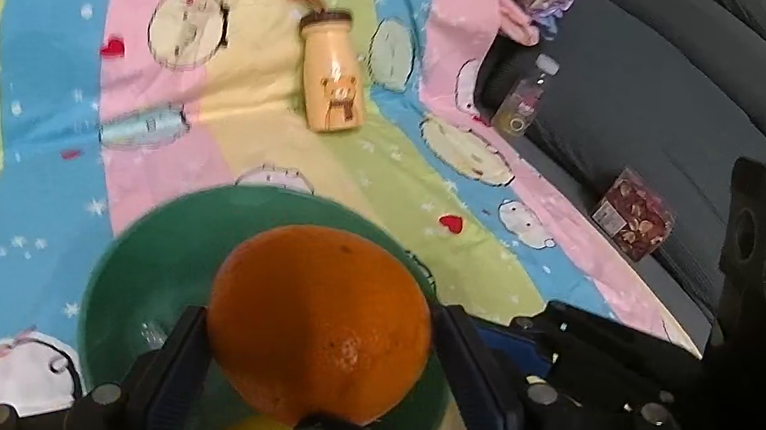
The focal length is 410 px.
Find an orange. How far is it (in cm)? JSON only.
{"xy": [315, 306], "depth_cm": 9.1}
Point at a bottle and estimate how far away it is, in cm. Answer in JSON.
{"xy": [331, 79], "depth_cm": 44.1}
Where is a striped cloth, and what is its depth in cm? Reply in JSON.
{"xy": [47, 74], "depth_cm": 33.1}
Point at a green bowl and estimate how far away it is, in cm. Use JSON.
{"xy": [109, 279], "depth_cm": 20.4}
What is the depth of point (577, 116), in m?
0.603
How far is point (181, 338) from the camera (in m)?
0.093
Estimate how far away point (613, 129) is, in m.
0.563
